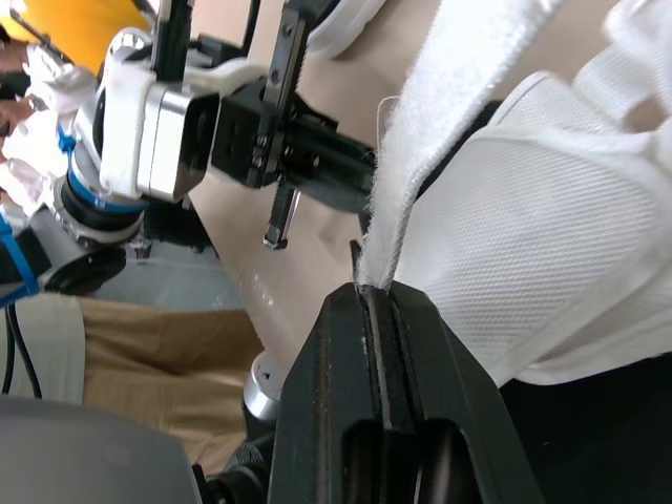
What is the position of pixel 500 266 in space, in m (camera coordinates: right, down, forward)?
(0.049, 0.003, 0.120)

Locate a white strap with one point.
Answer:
[463,104]

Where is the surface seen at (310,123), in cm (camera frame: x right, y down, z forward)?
(-1.3, -6.7, 20.4)

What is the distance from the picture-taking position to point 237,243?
320mm

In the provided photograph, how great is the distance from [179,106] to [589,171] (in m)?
0.14

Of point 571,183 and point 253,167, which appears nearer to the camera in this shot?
point 571,183

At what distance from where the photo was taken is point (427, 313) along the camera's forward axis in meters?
0.07

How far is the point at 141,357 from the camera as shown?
0.76 meters

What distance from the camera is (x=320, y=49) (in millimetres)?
276

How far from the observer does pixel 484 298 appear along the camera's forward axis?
12.0 cm

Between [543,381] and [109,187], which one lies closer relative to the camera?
[543,381]

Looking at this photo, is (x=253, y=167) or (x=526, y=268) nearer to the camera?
(x=526, y=268)

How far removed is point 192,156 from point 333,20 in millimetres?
151

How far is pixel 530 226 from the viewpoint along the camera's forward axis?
118mm

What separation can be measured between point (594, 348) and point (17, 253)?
36.1 cm

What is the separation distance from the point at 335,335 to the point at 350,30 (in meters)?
0.26

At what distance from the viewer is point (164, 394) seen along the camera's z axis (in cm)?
69.9

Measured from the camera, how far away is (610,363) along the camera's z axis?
11.2cm
